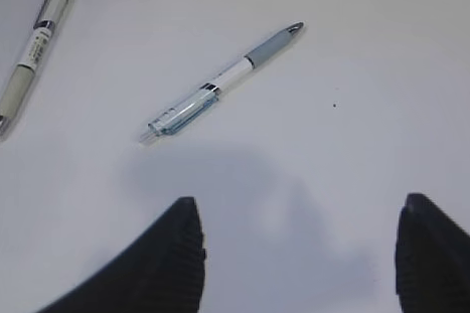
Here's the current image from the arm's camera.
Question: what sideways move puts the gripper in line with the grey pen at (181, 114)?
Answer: Left 75 mm.

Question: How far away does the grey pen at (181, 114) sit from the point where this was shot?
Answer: About 334 mm.

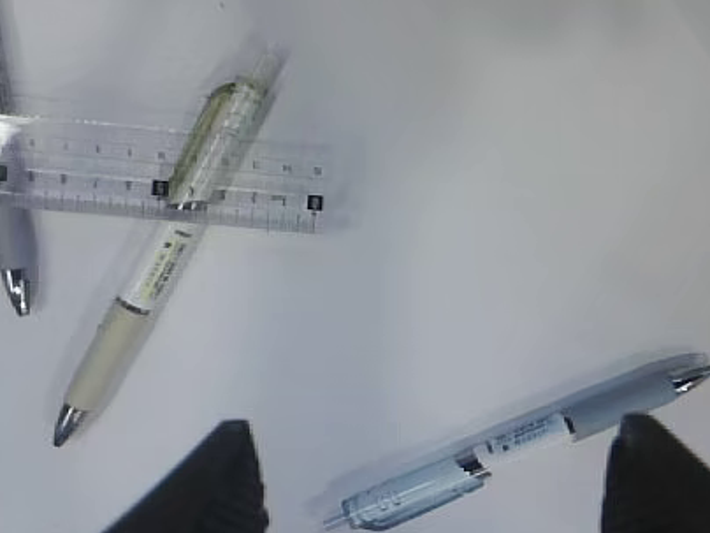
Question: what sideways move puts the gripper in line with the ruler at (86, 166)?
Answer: Left 109 mm.

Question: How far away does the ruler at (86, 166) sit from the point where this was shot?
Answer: About 282 mm.

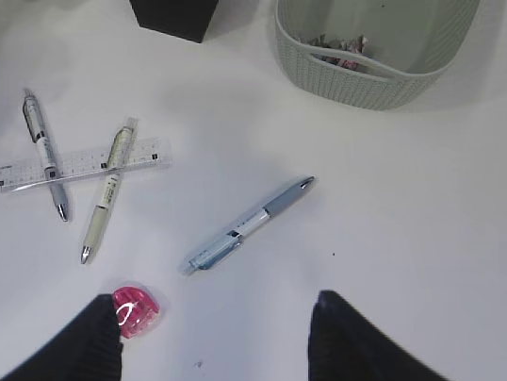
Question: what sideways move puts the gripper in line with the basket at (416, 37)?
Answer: Right 208 mm.

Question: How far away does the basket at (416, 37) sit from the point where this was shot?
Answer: About 456 mm.

